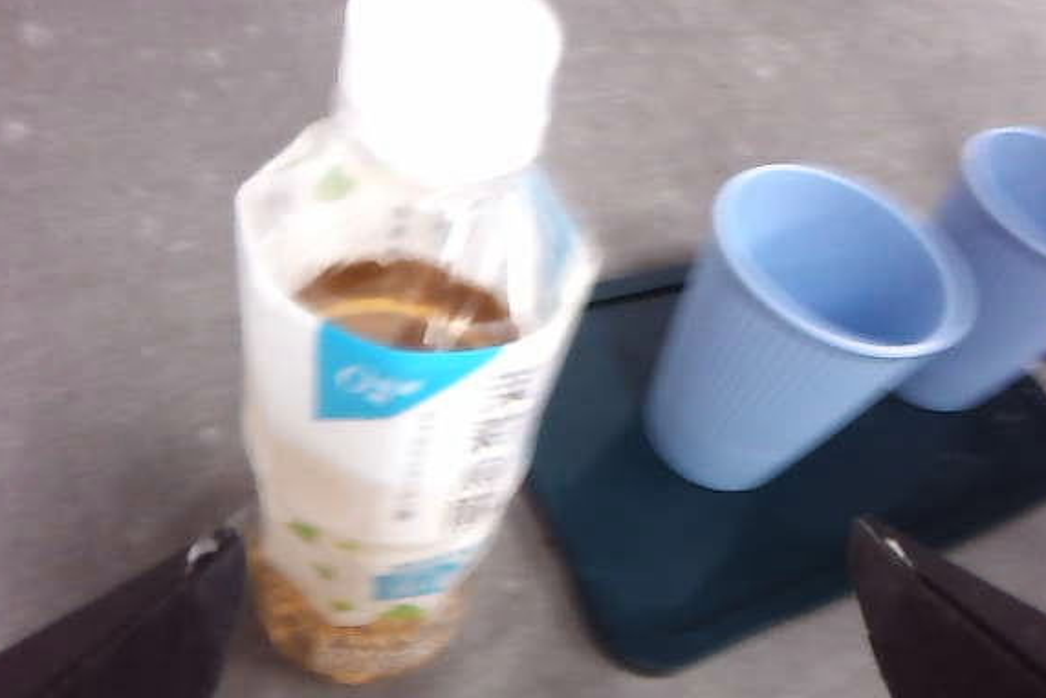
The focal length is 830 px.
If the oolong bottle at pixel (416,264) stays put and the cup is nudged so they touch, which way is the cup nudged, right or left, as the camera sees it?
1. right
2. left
2.
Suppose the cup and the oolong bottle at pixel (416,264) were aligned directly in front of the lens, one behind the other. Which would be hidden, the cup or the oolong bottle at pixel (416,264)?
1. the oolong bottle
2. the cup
2.
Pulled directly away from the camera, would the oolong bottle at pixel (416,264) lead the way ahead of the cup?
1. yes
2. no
2.
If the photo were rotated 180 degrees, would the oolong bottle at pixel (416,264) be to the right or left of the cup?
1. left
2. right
2.
